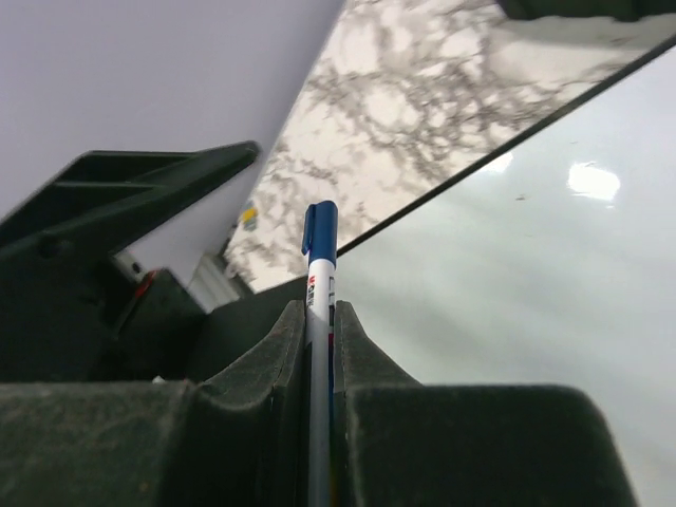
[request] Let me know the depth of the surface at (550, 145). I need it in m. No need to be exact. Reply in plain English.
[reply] Looking through the camera, the surface at (550, 145) is about 0.26 m away.
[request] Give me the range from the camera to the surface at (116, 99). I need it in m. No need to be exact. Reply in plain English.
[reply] From the viewpoint of this photo, the surface at (116, 99) is 0.60 m away.
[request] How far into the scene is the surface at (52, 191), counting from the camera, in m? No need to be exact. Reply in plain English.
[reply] The picture puts the surface at (52, 191) at a depth of 0.16 m.
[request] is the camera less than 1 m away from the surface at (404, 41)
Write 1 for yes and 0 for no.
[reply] 1
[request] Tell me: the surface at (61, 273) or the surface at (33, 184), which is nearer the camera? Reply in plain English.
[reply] Of the surface at (61, 273) and the surface at (33, 184), the one in front from the camera's view is the surface at (61, 273).
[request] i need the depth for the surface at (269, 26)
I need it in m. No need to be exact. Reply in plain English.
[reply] The z-distance from the camera to the surface at (269, 26) is 0.68 m.
